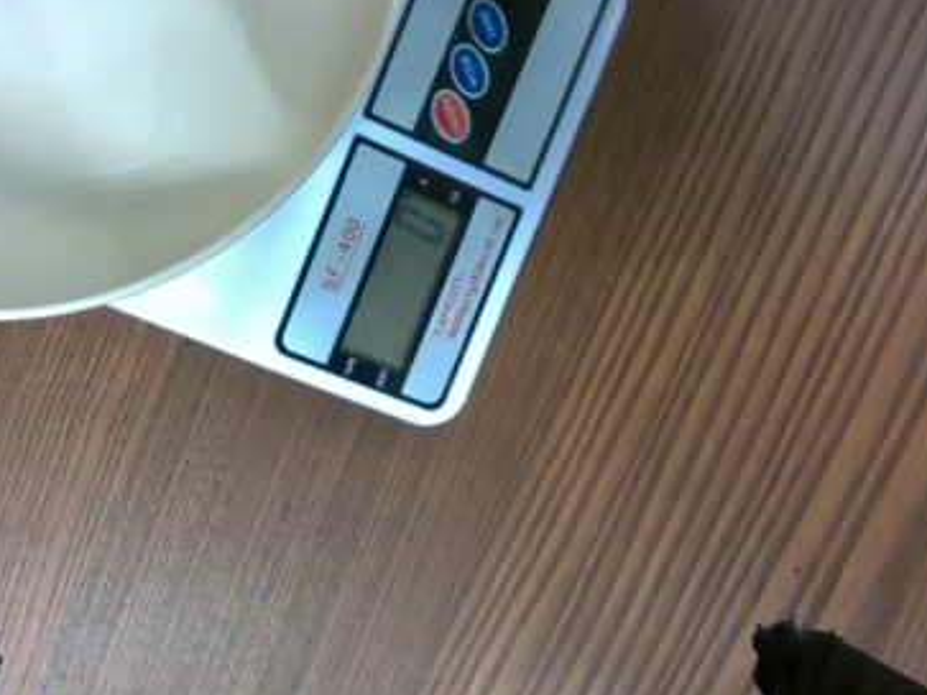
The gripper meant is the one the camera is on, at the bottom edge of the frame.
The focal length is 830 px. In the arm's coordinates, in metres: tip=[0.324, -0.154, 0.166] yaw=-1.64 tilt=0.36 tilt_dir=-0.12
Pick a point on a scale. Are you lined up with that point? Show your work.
Scale: at (356, 295)
Spot straight below the gripper: (383, 423)
Error right in the picture: about -0.008 m
Error up in the picture: about 0.043 m
Picture right, in the arm's axes = (cos(yaw), sin(yaw)) = (cos(-1.64), sin(-1.64)) = (-0.069, -0.998)
Picture up, in the arm's axes = (-sin(yaw), cos(yaw)) = (0.998, -0.069)
Move = error right * picture right + error up * picture up = -0.008 * (-0.069, -0.998) + 0.043 * (0.998, -0.069) = (0.043, 0.005) m
New position = tip + move = (0.324, -0.154) + (0.043, 0.005) = (0.367, -0.149) m
Length of the move = sqrt(0.043^2 + 0.005^2) = 0.043 m
Lined up (within 0.02 m)? 0.043 >= 0.02, so no
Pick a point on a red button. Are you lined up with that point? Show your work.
Red button: at (453, 121)
Spot straight below the gripper: (383, 423)
Error right in the picture: about 0.021 m
Error up in the picture: about 0.094 m
Picture right, in the arm's axes = (cos(yaw), sin(yaw)) = (cos(-1.64), sin(-1.64)) = (-0.069, -0.998)
Picture up, in the arm's axes = (-sin(yaw), cos(yaw)) = (0.998, -0.069)
Move = error right * picture right + error up * picture up = 0.021 * (-0.069, -0.998) + 0.094 * (0.998, -0.069) = (0.092, -0.027) m
New position = tip + move = (0.324, -0.154) + (0.092, -0.027) = (0.416, -0.181) m
Length of the move = sqrt(0.092^2 + (-0.027)^2) = 0.096 m
Lined up (within 0.02 m)? 0.096 >= 0.02, so no
